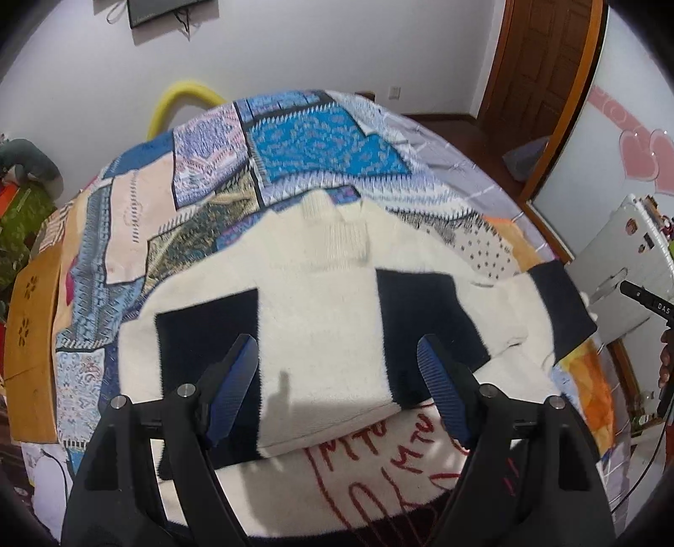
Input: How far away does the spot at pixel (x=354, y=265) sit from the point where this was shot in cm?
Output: 22.3
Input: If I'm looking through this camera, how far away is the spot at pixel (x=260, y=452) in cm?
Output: 13.9
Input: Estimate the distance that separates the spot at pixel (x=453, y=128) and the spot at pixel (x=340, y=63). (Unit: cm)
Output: 106.5
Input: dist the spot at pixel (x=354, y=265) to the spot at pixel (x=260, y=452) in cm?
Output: 16.7
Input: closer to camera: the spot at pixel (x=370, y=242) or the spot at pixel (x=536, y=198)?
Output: spot at pixel (x=370, y=242)
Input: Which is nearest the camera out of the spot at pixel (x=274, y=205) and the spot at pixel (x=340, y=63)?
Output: spot at pixel (x=274, y=205)
